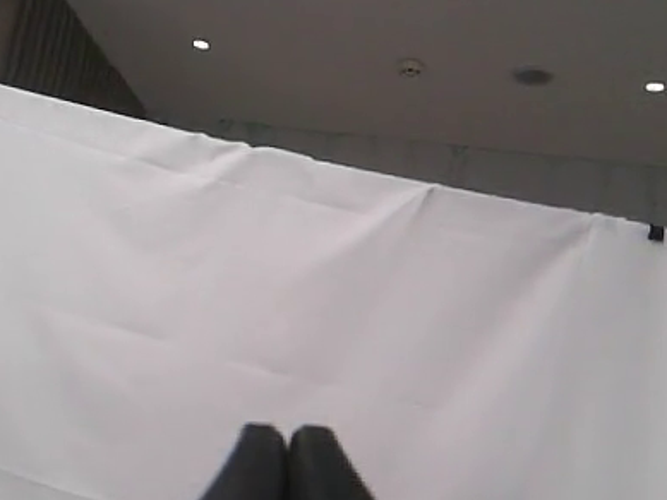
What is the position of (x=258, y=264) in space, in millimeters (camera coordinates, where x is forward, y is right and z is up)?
(1079, -97, -19)

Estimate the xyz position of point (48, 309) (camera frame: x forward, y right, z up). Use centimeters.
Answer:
(111.7, -38.4, -8.0)

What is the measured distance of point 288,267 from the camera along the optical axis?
1077 millimetres

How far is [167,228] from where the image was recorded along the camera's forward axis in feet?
3.577

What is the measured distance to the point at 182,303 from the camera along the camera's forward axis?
42.87 inches

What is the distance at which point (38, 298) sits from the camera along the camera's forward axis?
111.2 centimetres

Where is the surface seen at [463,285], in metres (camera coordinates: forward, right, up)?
(1.071, 0.162, -0.044)

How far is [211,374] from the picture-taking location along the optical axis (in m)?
1.121

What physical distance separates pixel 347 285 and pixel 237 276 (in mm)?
142

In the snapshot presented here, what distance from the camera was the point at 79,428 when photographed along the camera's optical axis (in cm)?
111.8

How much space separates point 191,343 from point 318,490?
39.83 inches

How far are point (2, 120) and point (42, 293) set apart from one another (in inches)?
9.40

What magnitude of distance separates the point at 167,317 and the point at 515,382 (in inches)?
17.67

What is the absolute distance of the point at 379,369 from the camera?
1.063 meters

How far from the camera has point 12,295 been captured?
1.123m

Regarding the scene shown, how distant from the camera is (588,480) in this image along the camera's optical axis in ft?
3.464

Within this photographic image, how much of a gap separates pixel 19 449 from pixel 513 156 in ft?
10.671

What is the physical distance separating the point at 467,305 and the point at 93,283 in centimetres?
48.6
